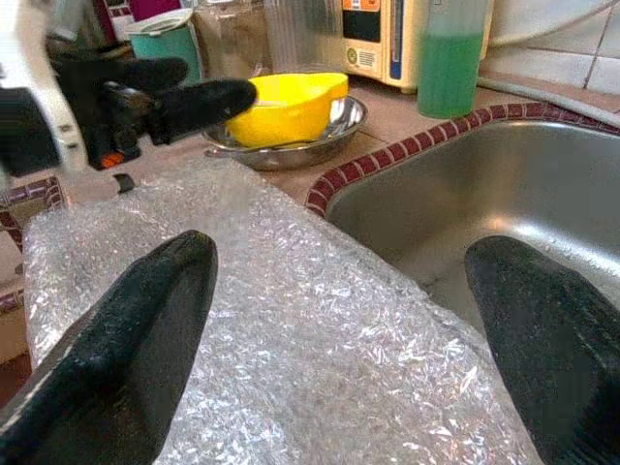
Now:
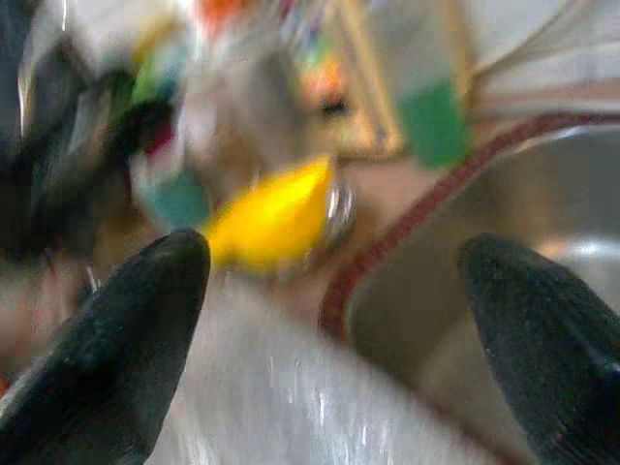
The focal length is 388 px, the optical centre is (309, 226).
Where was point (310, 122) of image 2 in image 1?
[330, 28]
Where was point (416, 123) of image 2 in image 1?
[436, 65]
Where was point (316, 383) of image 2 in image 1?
[311, 246]
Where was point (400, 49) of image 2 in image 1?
out of view
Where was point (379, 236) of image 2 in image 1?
[370, 156]
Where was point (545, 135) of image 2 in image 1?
[534, 120]
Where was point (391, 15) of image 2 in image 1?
out of view
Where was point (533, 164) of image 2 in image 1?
[513, 142]
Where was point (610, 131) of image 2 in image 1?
[586, 134]
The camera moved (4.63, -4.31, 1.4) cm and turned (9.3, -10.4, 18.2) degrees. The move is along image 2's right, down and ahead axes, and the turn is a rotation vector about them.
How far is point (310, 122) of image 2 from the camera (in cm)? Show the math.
Match in image 1: (330, 28)
Lens distortion: small
With the camera's turn undone = (330, 28) rotated by (-9.3, 10.4, -18.2) degrees = (347, 92)
Disparity in x = 347 - 310 = 37 px
Pixels from centre = 347 - 309 = 38 px
Depth = (focal length · move right - pixels from centre · move ahead) / disparity = (388 · 4.63 - 38 · 1.4) / 37 = (1796.44 - 53.2) / 37 = 1743.24 / 37 = 47.1 cm
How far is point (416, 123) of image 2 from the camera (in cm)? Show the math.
Match in image 1: (436, 65)
Lens distortion: small
With the camera's turn undone = (436, 65) rotated by (-9.3, 10.4, -18.2) degrees = (459, 84)
Disparity in x = 459 - 416 = 43 px
Pixels from centre = 459 - 309 = 150 px
Depth = (focal length · move right - pixels from centre · move ahead) / disparity = (388 · 4.63 - 150 · 1.4) / 43 = (1796.44 - 210) / 43 = 1586.44 / 43 = 36.9 cm
